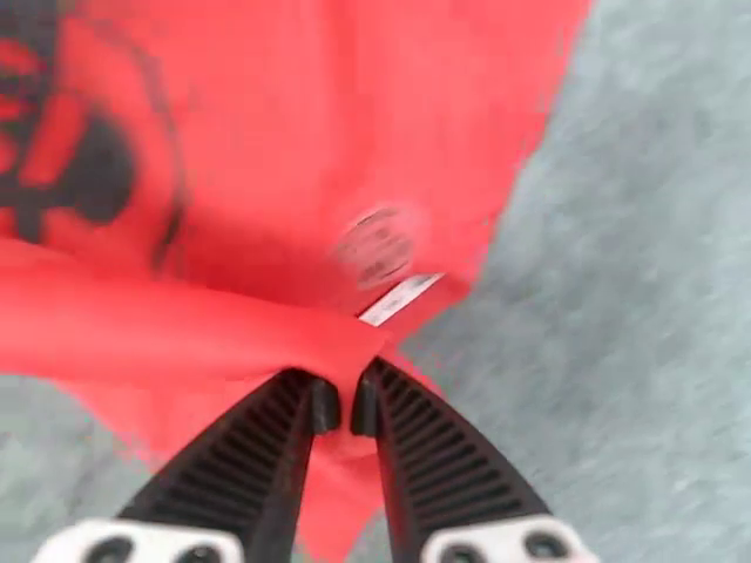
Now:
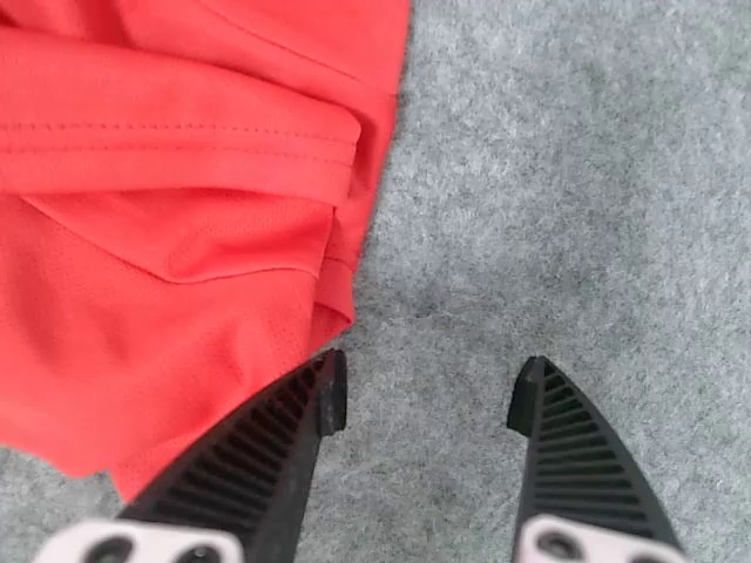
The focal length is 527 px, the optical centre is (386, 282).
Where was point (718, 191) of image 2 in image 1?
out of view
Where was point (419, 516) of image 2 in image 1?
hidden
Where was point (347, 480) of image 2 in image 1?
hidden
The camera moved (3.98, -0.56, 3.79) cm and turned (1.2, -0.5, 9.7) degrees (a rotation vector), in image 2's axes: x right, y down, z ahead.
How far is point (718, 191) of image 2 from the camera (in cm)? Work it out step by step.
Same point in image 1: out of view, so can't triangulate
Depth by eye ≈ 20.1 cm
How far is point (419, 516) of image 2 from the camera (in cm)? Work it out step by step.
Same point in image 1: hidden, so can't triangulate
Depth by eye ≈ 19.7 cm
